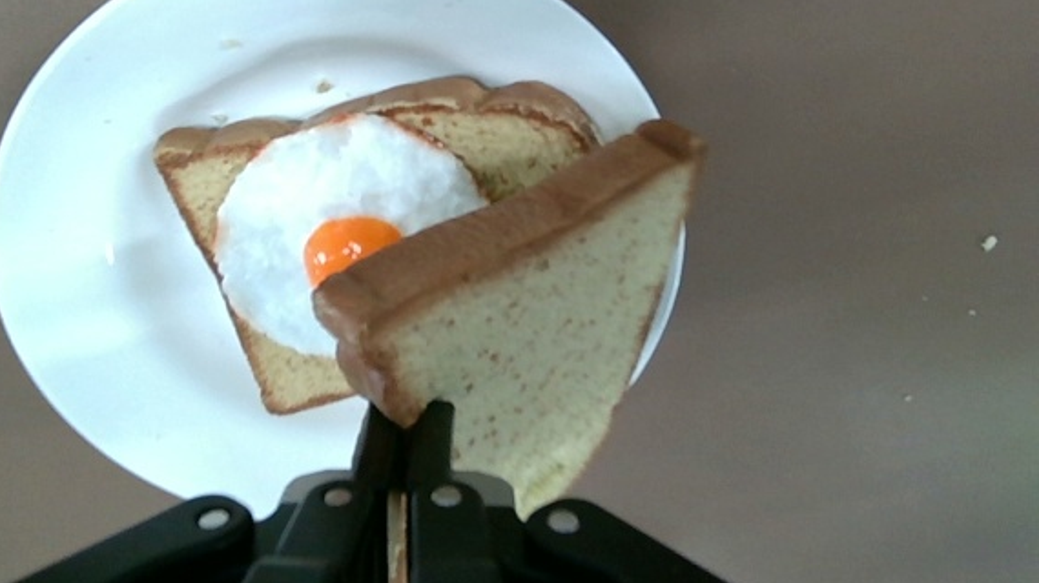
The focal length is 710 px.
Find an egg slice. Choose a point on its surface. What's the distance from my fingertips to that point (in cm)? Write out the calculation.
Where the fingertips would meet: pixel (413, 445), depth ≈ 16.4 cm
Egg slice: pixel (352, 184), depth ≈ 21.2 cm
Forward = object depth - fingertip depth = 21.2 - 16.4 = 4.8 cm
Right of the fingertips ≈ -2.1 cm
Down from the fingertips ≈ -6.1 cm
Straight-line distance = √(forward² + right² + down²) = √(4.8² + (-2.1)² + (-6.1)²) = 8.0 cm
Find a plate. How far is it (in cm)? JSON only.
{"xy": [296, 22], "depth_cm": 20.9}
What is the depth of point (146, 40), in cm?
19.7
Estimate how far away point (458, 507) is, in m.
0.115
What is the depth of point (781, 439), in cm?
33.9
